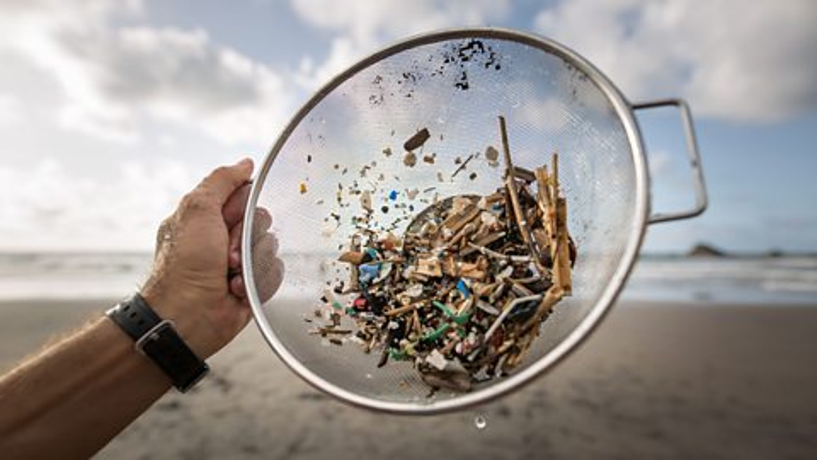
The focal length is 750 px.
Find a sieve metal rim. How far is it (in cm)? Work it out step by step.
Location: (589, 317)
Endpoints: (286, 365), (623, 99)
Apparent span = sqrt((623 - 286)**2 + (365 - 99)**2) = 429 px
Actual span ~ 20.2 cm
Depth = focal length * actual span / apparent span = 750 * 20.2 / 429 = 35.3 cm
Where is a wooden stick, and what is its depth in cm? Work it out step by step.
Location: (516, 200)
Endpoints: (499, 118), (542, 275)
Apparent span = sqrt((542 - 499)**2 + (275 - 118)**2) = 163 px
Actual span ~ 9.8 cm
Depth = focal length * actual span / apparent span = 750 * 9.8 / 163 = 45.1 cm
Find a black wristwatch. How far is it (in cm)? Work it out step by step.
Location: (159, 341)
Endpoints: (119, 304), (198, 380)
Apparent span = sqrt((198 - 119)**2 + (380 - 304)**2) = 110 px
Actual span ~ 6.3 cm
Depth = focal length * actual span / apparent span = 750 * 6.3 / 110 = 43.0 cm
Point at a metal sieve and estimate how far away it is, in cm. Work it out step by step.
Location: (455, 135)
Endpoints: (247, 281), (679, 101)
Apparent span = sqrt((679 - 247)**2 + (281 - 101)**2) = 468 px
Actual span ~ 29.3 cm
Depth = focal length * actual span / apparent span = 750 * 29.3 / 468 = 47.0 cm
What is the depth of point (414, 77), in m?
0.485
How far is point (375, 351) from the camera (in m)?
0.451
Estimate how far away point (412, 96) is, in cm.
49.1
